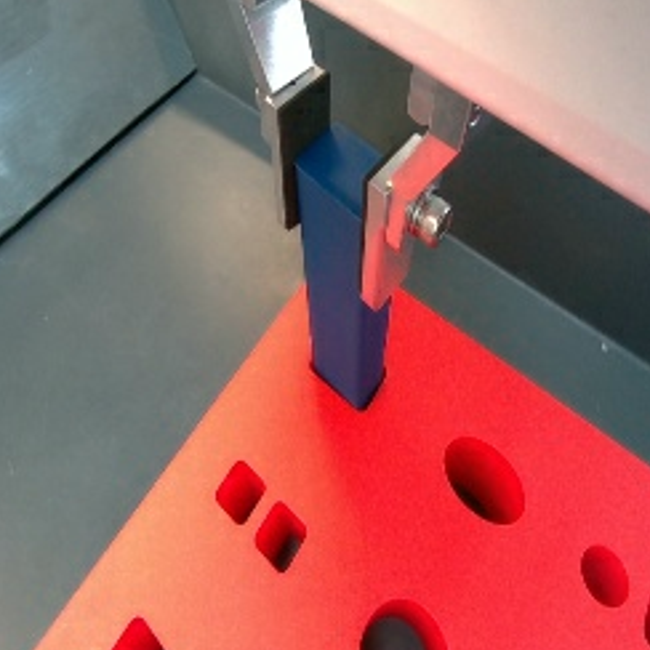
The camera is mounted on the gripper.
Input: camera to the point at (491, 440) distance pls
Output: Depth: 7.8 in.
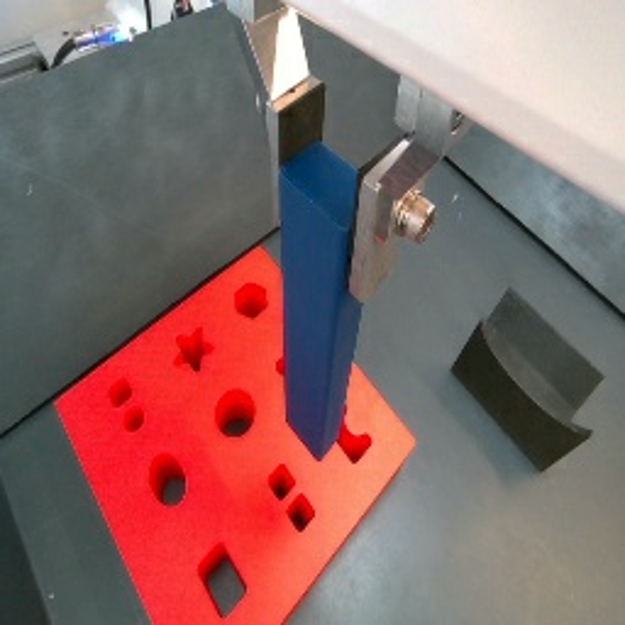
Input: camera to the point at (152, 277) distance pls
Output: Depth: 16.6 in.
